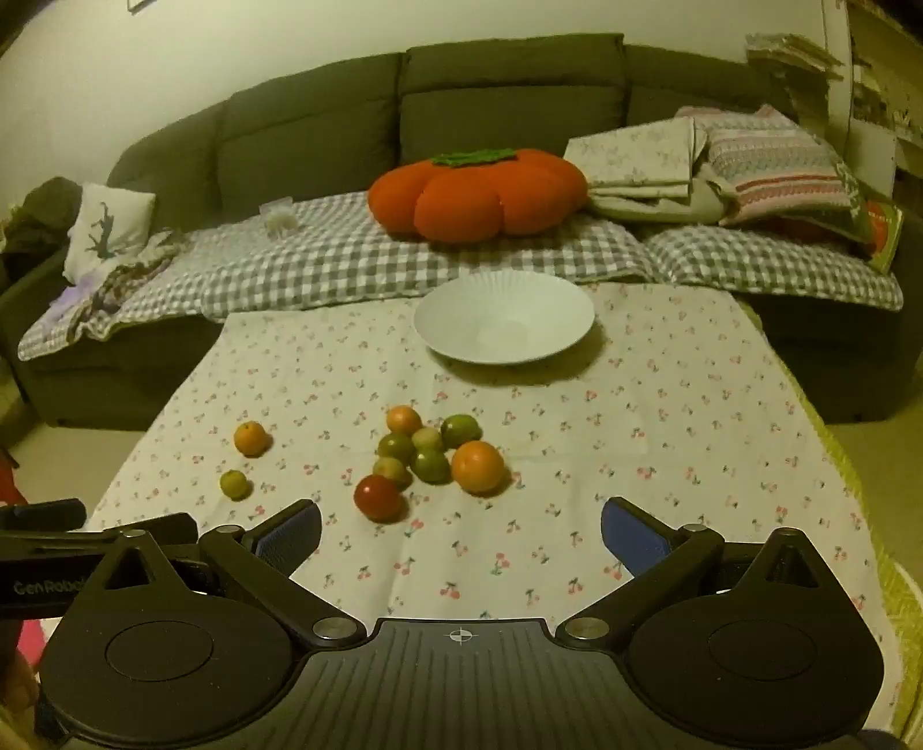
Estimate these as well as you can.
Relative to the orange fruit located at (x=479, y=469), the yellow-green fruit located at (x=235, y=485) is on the left in the image.
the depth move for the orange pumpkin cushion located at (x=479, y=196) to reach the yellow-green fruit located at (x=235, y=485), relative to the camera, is closer
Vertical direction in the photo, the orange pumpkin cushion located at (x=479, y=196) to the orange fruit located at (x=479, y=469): down.
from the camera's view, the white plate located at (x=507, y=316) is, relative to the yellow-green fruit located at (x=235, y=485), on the right.
